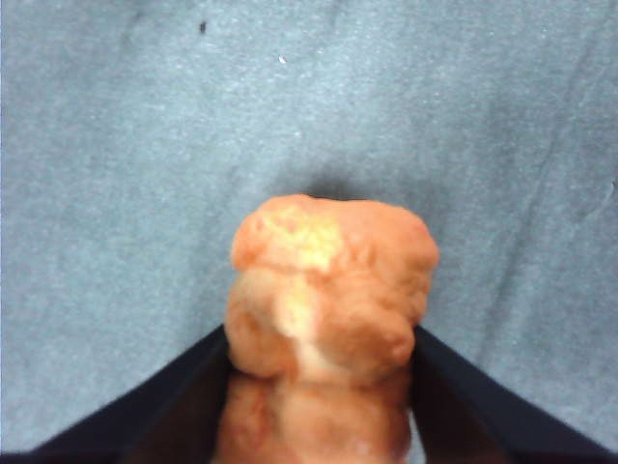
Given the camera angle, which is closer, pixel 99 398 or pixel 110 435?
pixel 110 435

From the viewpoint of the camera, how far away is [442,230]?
146mm

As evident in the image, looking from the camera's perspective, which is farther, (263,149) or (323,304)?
(263,149)

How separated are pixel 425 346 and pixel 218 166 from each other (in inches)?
3.60

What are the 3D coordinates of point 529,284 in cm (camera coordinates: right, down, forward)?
(6.9, 1.8, 14.3)

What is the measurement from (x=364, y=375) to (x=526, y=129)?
10.5 centimetres

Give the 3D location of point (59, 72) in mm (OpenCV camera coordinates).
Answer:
(-93, -57, 158)

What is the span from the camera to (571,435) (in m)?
0.070

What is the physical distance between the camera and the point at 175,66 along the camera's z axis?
15.7 centimetres

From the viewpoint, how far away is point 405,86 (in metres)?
0.152

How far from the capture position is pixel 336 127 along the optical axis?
15.1cm

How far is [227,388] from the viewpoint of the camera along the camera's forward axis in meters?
0.113

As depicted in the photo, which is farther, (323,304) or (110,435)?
(323,304)

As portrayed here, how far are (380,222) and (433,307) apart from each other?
0.051m

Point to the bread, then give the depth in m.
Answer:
[328,291], 0.097 m

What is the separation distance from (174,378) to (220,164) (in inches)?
3.23

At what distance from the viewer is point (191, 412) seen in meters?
0.090

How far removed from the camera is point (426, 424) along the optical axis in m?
0.102
